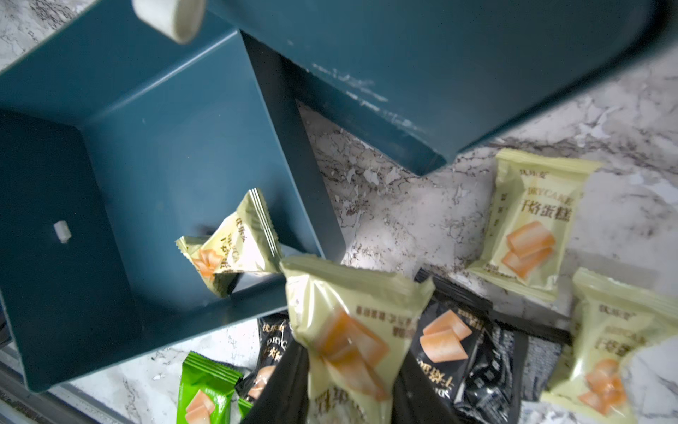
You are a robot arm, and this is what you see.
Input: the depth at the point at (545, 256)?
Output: 0.143 metres
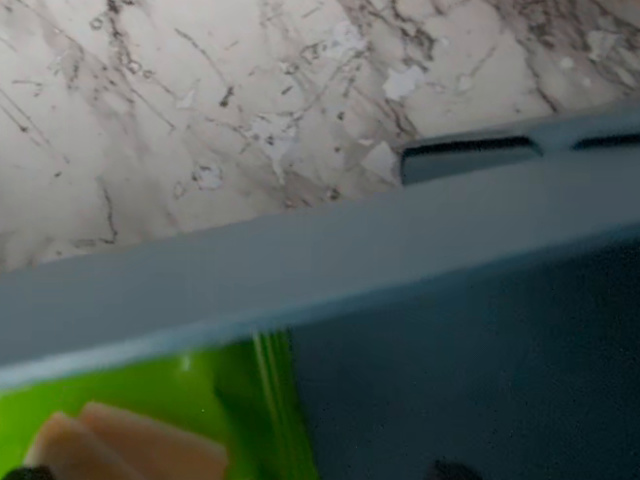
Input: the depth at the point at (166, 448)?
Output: 0.099 metres
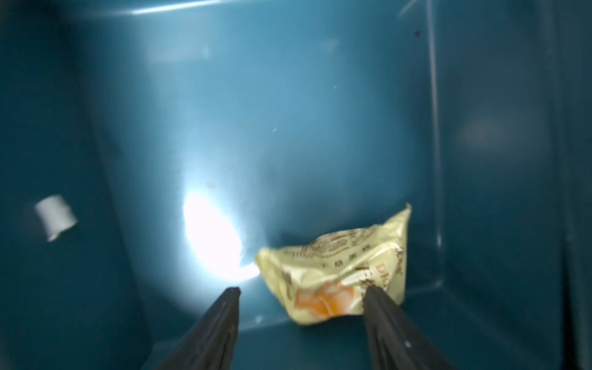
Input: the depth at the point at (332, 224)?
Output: 0.134 metres
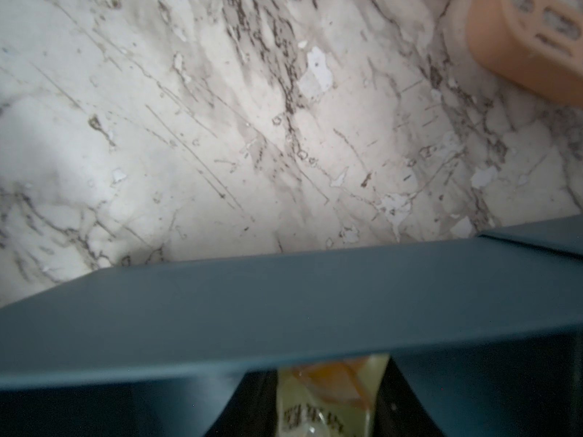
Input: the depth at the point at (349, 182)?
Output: 0.097 metres
